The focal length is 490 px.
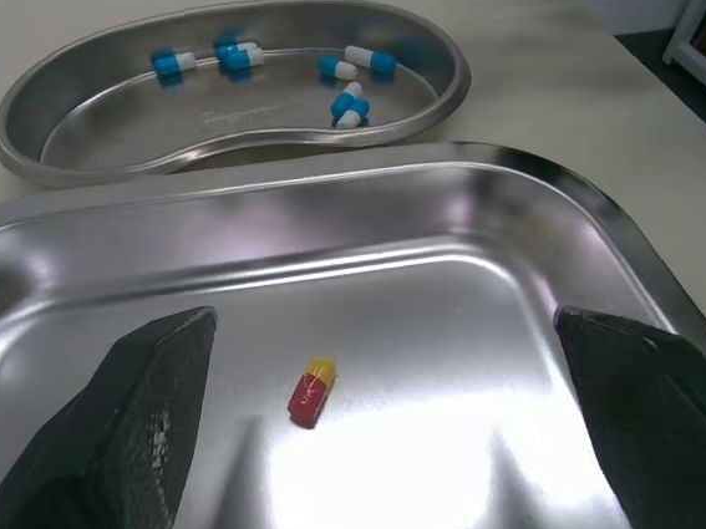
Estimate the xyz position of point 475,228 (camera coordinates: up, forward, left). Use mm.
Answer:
(12, 162, -40)

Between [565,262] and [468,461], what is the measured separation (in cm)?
6.3

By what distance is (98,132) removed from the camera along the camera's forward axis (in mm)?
204

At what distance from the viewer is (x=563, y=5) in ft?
0.91

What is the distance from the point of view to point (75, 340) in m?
0.14

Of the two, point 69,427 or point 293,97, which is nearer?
point 69,427

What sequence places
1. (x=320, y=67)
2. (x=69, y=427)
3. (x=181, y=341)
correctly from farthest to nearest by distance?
1. (x=320, y=67)
2. (x=181, y=341)
3. (x=69, y=427)

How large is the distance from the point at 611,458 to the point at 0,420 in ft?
0.48

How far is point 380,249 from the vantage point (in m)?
0.16

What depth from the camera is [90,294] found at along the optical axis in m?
0.15

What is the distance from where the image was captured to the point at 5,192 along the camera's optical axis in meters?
0.18

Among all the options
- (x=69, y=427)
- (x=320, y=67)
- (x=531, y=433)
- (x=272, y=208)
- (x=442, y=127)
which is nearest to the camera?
(x=69, y=427)

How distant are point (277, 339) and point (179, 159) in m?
0.07

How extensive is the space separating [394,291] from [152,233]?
7.6 cm

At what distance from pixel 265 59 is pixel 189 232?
0.416 ft

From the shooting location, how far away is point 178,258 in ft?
0.51

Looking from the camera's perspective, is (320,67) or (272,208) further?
(320,67)

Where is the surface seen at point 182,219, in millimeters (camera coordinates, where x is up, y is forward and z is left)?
(13, 147, 51)

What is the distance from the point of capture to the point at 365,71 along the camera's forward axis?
22.7cm

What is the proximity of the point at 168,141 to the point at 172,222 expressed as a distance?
0.223 feet

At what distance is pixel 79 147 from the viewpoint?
0.20 meters

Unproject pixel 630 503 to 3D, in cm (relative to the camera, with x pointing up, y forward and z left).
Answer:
(-3.8, 7.8, -4.4)

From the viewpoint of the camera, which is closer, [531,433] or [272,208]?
[531,433]
